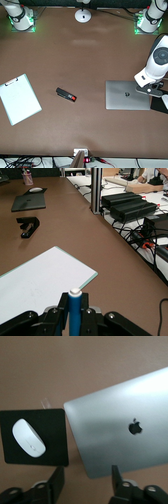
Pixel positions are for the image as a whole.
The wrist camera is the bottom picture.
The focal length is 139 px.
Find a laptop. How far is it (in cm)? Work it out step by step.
Pixel: (138, 422)
Edge pixels: (127, 381), (156, 465)
Apparent span = √((156 − 127)² + (465 − 381)²) = 89 px
True span ≈ 21.1 cm
Depth = focal length × true span / apparent span = 139 × 21.1 / 89 = 33.0 cm
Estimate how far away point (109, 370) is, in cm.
32.4
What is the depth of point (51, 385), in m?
0.357
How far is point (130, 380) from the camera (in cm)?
31.5
